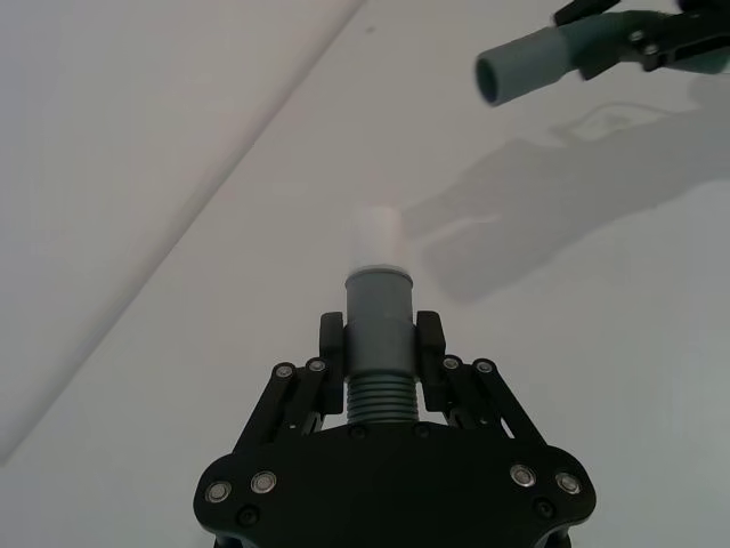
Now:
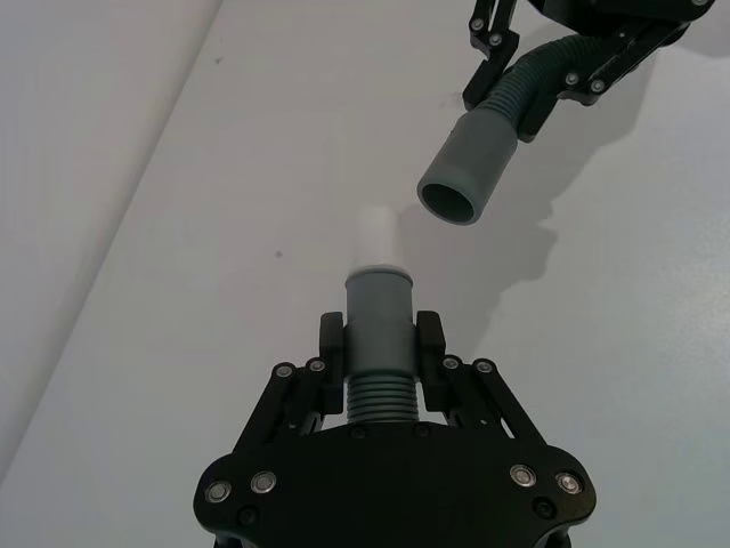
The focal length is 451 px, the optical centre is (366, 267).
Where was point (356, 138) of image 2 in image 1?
[490, 140]
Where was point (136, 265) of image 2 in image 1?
[250, 209]
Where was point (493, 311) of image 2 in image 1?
[601, 347]
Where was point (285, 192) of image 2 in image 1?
[408, 176]
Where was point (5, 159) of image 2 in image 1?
[166, 85]
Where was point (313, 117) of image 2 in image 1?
[450, 110]
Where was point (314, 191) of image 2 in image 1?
[436, 181]
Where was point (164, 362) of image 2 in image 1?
[257, 306]
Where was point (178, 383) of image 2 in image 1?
[266, 328]
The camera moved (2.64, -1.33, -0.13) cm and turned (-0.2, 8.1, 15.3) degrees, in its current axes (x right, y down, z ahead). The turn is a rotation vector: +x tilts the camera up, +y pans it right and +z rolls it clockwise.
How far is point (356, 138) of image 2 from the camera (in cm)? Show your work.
Match in image 1: (490, 140)
Lens distortion: small
Without the rotation = (490, 140) rotated by (0.2, -8.1, -15.3) degrees = (388, 122)
Shift in x = 388 − 356 = 32 px
Pixels from centre = 388 − 366 = 22 px
Depth = (focal length × move right − pixels from centre × move ahead) ÷ shift = (451 × 2.64 − 22 × (-0.13)) ÷ 32 = (1190.64 − (-2.86)) ÷ 32 = 1193.5 ÷ 32 = 37.3 cm
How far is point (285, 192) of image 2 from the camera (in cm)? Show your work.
Match in image 1: (408, 176)
Lens distortion: small
Without the rotation = (408, 176) rotated by (0.2, -8.1, -15.3) degrees = (319, 175)
Shift in x = 319 − 285 = 34 px
Pixels from centre = 319 − 366 = -47 px
Depth = (focal length × move right − pixels from centre × move ahead) ÷ shift = (451 × 2.64 − (-47) × (-0.13)) ÷ 34 = (1190.64 − 6.11) ÷ 34 = 1184.53 ÷ 34 = 34.8 cm
